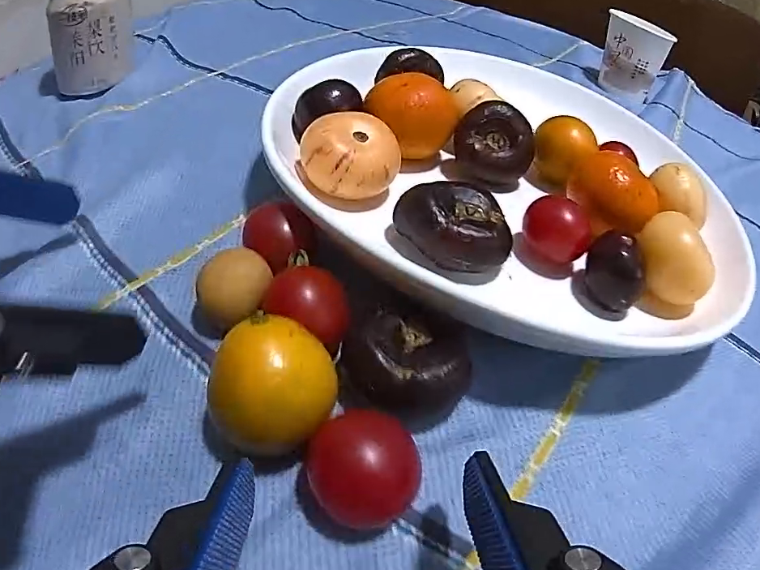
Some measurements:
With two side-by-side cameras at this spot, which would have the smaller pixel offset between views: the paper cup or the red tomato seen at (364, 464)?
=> the paper cup
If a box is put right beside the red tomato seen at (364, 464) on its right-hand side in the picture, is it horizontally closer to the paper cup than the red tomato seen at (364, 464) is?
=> yes
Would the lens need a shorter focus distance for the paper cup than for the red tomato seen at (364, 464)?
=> no
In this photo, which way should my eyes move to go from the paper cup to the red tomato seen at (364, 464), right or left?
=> left
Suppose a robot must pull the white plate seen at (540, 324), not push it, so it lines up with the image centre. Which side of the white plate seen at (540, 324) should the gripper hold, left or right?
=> left
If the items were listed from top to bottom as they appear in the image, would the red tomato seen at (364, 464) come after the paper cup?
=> yes
